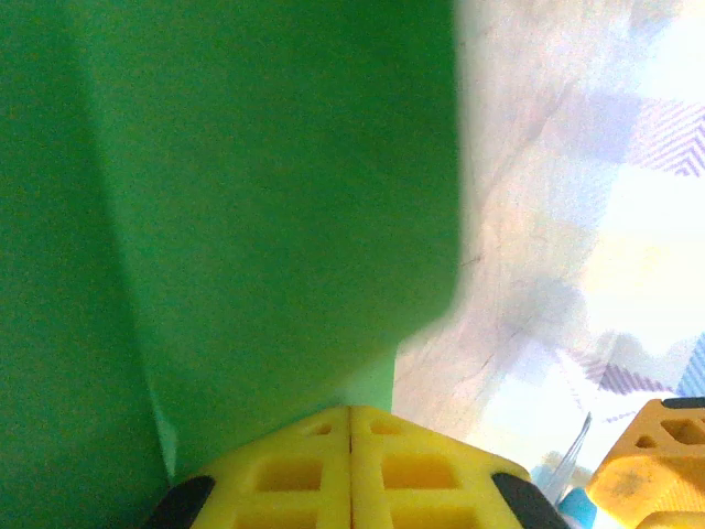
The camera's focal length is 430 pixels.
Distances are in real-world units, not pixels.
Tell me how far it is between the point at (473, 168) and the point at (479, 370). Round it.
8 centimetres

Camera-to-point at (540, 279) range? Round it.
18 centimetres

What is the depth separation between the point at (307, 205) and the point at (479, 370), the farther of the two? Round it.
9 centimetres

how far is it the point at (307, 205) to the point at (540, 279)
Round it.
14 centimetres

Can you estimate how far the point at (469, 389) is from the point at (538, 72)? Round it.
10 centimetres

